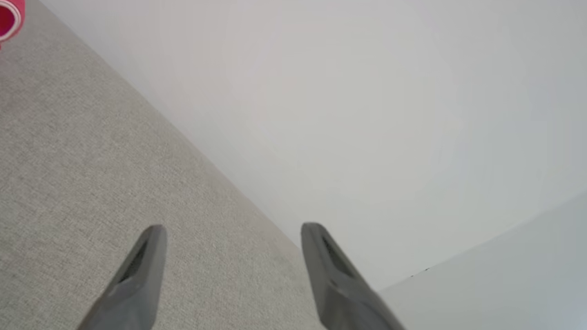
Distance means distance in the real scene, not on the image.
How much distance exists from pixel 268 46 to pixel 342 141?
8.52 inches

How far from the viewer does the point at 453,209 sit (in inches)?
29.68

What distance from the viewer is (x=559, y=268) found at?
901mm

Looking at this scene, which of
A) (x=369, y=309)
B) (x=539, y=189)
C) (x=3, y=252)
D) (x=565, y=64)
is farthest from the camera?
(x=539, y=189)

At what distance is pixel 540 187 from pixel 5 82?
35.16 inches

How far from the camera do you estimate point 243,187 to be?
65.3 cm

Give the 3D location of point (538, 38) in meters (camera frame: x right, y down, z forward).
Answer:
(0.384, -0.200, 0.599)

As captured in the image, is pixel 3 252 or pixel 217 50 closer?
pixel 3 252

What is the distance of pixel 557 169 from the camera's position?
2.419 ft

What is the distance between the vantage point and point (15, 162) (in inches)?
7.47

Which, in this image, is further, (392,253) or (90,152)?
(392,253)

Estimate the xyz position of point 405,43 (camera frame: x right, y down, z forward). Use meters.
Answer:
(0.171, -0.187, 0.566)

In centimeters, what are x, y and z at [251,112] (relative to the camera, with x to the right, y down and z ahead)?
(-7.2, -8.9, 58.0)

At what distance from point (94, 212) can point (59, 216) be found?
2.6cm

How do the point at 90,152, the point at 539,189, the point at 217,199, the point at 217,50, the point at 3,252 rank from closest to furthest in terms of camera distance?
the point at 3,252 → the point at 90,152 → the point at 217,199 → the point at 217,50 → the point at 539,189

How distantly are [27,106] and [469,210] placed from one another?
78.8 centimetres

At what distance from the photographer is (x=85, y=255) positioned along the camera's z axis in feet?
0.63

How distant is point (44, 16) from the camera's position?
1.051 feet

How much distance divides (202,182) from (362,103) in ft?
1.12

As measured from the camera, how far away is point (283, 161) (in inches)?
25.08

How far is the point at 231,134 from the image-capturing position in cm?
59.5

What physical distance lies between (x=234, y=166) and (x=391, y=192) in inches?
12.49

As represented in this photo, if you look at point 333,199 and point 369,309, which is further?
point 333,199
